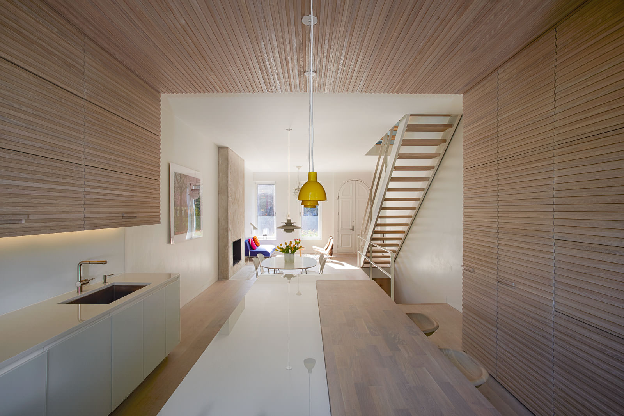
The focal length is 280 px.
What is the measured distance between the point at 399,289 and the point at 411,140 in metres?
3.42

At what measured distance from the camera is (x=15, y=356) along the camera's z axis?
126cm

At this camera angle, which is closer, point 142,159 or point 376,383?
point 376,383

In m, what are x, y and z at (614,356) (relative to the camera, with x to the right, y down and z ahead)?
(1.58, 0.78, 1.45)

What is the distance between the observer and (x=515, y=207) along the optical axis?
81.9 inches

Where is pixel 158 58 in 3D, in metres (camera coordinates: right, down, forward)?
(-1.21, -1.19, 2.19)

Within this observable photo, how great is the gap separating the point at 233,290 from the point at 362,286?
3.55m

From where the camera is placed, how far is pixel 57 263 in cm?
209

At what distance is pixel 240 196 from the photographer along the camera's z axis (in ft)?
22.9

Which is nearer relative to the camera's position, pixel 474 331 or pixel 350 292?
pixel 350 292

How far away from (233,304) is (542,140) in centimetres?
429

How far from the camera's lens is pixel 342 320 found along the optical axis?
160 centimetres

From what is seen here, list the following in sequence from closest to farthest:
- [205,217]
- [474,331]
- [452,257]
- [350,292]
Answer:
1. [350,292]
2. [474,331]
3. [452,257]
4. [205,217]

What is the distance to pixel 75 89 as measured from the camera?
180 centimetres

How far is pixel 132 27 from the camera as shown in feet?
5.99

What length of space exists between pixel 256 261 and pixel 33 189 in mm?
3236

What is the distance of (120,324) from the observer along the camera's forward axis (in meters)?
1.97

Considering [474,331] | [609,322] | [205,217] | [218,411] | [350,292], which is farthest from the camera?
[205,217]

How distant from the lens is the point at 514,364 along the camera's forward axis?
2064 millimetres

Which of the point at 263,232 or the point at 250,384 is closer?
the point at 250,384

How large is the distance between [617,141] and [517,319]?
1.32 m

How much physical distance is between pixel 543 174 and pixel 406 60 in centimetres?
131

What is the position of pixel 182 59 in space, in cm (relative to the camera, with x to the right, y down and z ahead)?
(-103, -119, 221)
